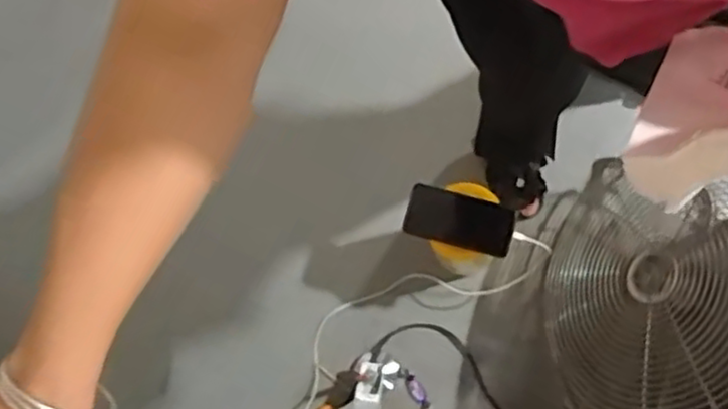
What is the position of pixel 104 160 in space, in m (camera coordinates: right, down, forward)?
(-0.133, -0.023, 0.388)

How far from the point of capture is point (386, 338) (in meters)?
1.293

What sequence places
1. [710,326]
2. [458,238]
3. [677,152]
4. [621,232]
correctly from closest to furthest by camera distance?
[677,152], [710,326], [458,238], [621,232]

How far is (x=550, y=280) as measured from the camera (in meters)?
1.132

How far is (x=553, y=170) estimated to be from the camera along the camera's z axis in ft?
4.324

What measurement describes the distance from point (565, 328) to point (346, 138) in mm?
575

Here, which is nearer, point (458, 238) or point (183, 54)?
point (183, 54)

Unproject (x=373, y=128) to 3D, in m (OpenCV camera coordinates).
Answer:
(0.021, -0.146, 1.352)

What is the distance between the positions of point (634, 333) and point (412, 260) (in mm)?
472

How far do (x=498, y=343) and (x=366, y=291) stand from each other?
26.3 centimetres

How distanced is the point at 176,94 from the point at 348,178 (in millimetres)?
980

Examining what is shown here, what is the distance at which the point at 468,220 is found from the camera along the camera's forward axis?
102.6cm

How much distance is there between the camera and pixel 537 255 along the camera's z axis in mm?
1255

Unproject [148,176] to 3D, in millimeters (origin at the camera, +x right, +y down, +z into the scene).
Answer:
(-114, -15, 396)

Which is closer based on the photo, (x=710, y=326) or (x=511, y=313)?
(x=710, y=326)

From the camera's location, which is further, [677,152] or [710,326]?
[710,326]

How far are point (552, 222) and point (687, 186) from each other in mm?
940

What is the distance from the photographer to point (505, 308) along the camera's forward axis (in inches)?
49.98

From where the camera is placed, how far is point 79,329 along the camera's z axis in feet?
1.293

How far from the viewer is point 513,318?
4.168 ft

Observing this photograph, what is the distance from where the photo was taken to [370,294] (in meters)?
1.310

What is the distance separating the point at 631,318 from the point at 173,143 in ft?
2.413

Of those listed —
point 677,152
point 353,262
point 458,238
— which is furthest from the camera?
point 353,262
